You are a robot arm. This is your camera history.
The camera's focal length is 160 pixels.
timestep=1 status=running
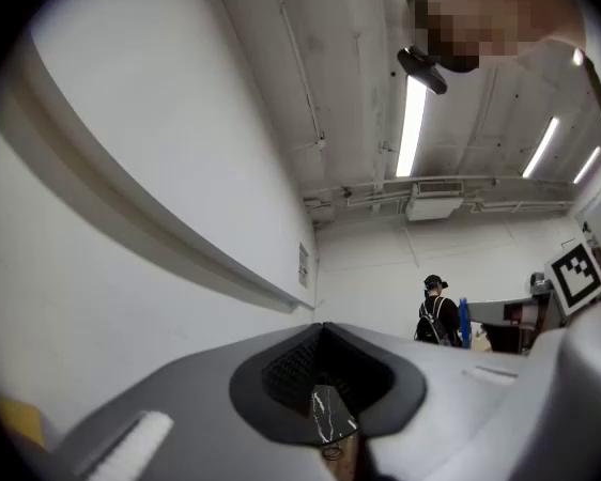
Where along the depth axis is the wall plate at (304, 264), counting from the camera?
2.15 m
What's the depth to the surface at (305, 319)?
1.97 m
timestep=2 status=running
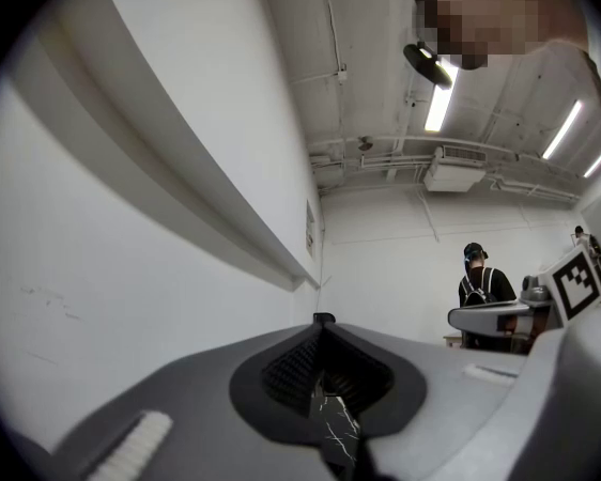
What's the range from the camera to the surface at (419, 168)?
2.01 m
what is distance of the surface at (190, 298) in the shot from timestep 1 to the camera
0.69 m
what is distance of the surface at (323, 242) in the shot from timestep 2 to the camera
2.26 m
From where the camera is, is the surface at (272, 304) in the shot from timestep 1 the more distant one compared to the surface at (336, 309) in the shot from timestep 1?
No
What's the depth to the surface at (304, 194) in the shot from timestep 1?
2.34 m
